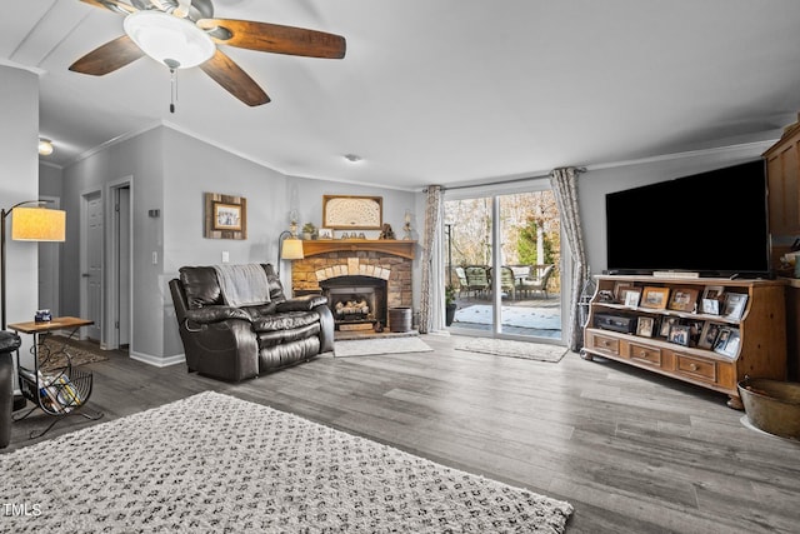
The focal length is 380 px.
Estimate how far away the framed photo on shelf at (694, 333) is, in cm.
330.3
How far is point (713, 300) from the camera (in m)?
3.212
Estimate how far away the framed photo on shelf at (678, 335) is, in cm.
332.3
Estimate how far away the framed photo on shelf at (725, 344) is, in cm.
295.5
